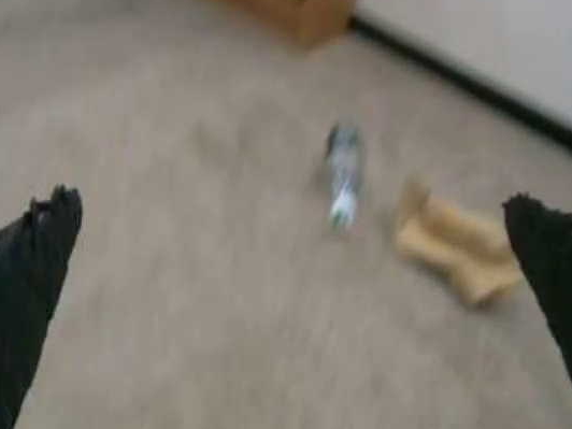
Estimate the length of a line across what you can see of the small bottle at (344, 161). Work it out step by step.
Actual span ≈ 14.6 cm
Endpoints: (344, 123), (344, 228)
Span in the image = 228 - 123 = 105 px
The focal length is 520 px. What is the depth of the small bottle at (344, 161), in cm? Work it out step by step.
Distance from the camera = focal length * actual span / span in the image = 520 * 14.6 / 105 = 72.3 cm
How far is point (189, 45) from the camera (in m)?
1.015
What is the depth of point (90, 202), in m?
0.597
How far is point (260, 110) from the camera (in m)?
0.901
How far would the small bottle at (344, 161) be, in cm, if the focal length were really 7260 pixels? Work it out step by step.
Distance from the camera = focal length * actual span / span in the image = 7260 * 14.6 / 105 = 1009.5 cm
